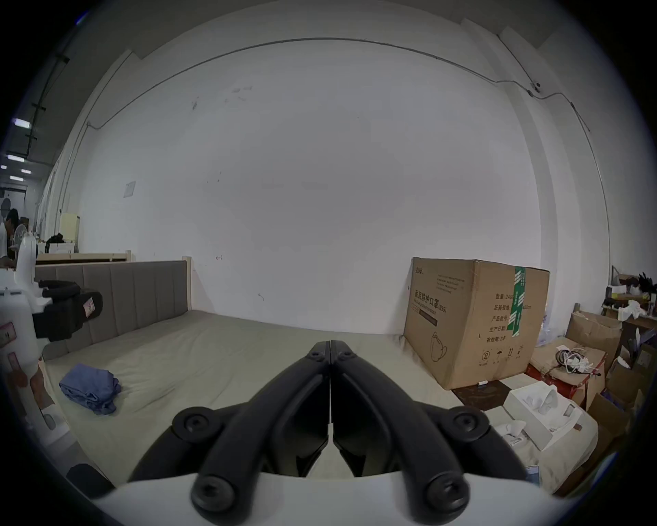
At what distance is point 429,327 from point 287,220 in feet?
3.223

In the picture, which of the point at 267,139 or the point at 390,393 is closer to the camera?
the point at 390,393

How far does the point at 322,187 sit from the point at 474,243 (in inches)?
42.83

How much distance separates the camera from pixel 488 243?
1.081m

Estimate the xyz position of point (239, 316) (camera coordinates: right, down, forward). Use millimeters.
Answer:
(-597, 355, 1188)

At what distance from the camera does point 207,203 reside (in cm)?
117.3

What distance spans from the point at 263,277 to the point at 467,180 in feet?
5.092

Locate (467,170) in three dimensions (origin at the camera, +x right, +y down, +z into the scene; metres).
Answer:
(1.004, -0.669, 1.066)

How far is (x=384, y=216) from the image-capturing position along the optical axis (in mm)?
1127

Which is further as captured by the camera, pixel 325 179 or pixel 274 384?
pixel 325 179

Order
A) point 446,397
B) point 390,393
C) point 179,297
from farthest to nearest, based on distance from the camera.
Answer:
point 179,297 → point 446,397 → point 390,393

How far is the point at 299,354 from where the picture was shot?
2.662 ft

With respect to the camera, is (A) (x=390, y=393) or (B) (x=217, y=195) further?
(B) (x=217, y=195)

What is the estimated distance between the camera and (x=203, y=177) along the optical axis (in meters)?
1.168

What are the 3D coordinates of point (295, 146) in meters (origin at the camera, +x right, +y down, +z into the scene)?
(-0.221, -0.781, 1.134)

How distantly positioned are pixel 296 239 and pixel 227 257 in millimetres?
486

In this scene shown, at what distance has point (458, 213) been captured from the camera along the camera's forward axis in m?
1.091

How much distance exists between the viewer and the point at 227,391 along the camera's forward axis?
47.4 centimetres

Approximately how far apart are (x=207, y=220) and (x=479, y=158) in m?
2.073

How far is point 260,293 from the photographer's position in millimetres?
1176

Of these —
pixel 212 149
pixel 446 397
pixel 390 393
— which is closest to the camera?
pixel 390 393

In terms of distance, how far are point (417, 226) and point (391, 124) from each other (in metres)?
0.756

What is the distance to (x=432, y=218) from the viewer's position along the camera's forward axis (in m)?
1.108
